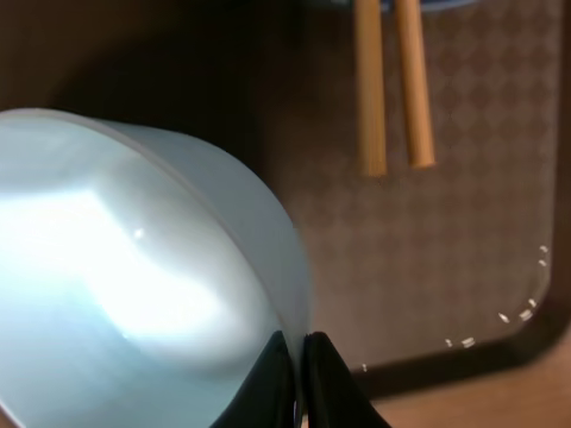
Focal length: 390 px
Along the viewing direction, how far away is pixel <309, 207> (cm)? Answer: Around 18.6 centimeters.
From where this photo was taken, how far away is pixel <175, 360> (cm)? Answer: I'd say 13.9 centimeters.
If I'm looking through this camera, how far away is pixel <245, 153> (cm)? Answer: 17.6 centimeters or so.
How far is pixel <186, 329> away from pixel <564, 377> (cm)? Answer: Approximately 24.6 centimeters.
